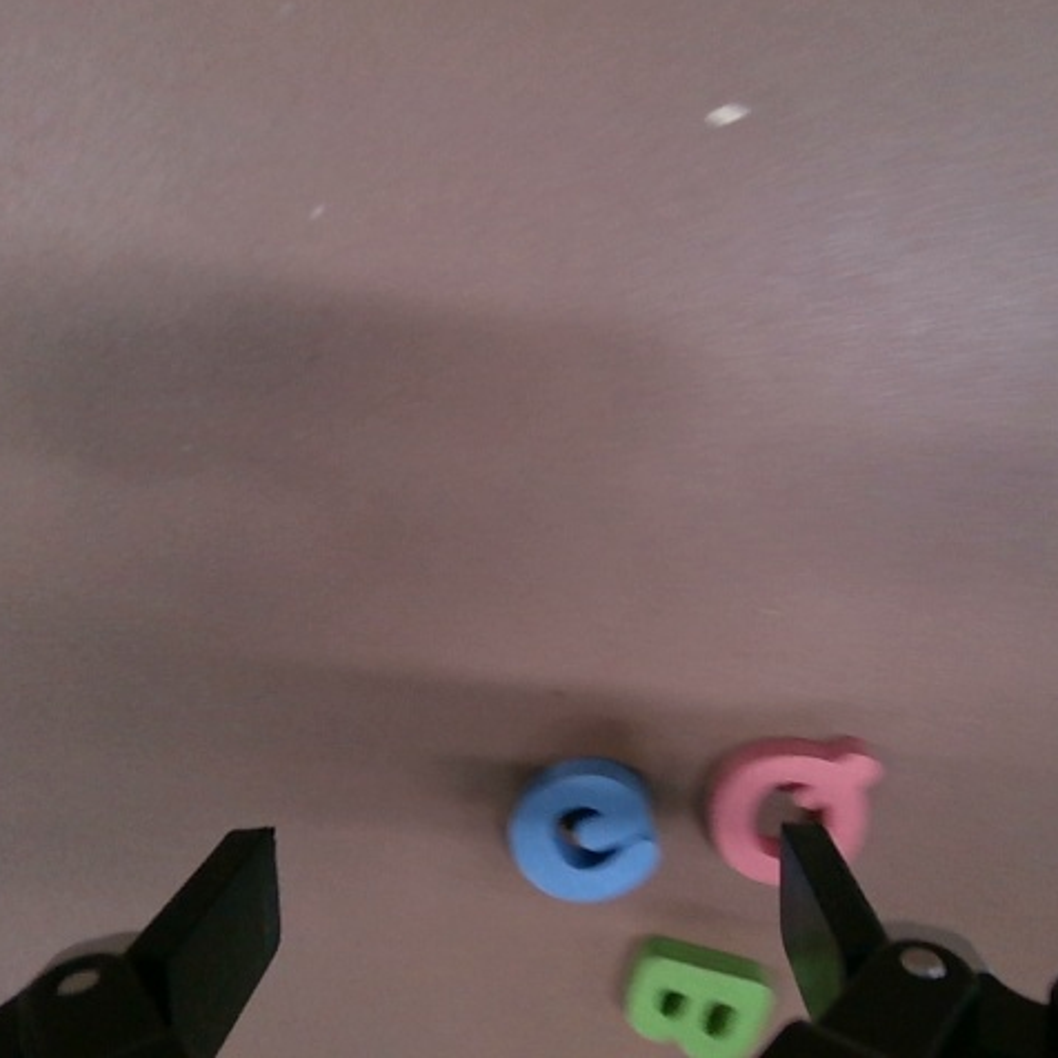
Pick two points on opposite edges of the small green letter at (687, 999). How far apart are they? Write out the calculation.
Physical size ≈ 3.3 cm
Edges: (630, 984), (767, 1020)
Apparent size = √((767 - 630)² + (1020 - 984)²) = 142 px
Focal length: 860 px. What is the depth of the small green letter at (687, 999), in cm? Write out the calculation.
Distance = focal length · physical size / apparent size = 860 · 3.3 / 142 = 20.0 cm
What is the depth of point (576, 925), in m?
0.203
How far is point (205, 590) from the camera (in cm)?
18.4
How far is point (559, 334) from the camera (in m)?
0.171
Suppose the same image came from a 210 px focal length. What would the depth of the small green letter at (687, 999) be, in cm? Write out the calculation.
Distance = focal length · physical size / apparent size = 210 · 3.3 / 142 = 4.9 cm
